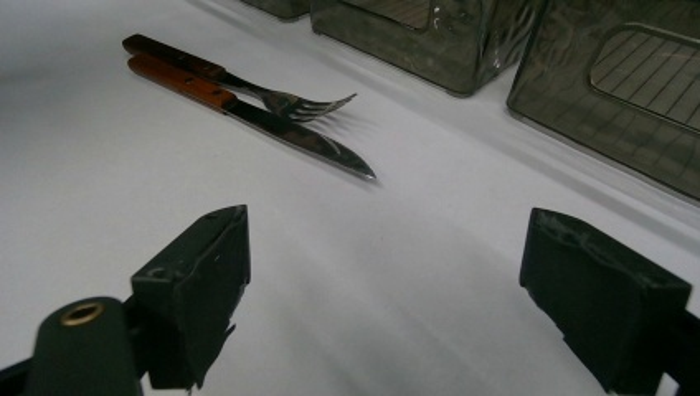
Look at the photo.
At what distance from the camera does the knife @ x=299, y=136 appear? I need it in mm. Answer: 198 mm
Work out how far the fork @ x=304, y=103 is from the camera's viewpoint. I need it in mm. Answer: 220 mm
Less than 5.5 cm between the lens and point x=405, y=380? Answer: No
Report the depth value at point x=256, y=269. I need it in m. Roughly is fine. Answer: 0.15 m
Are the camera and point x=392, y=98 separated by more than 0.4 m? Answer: No
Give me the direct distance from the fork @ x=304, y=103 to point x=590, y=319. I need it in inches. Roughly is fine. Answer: 7 in
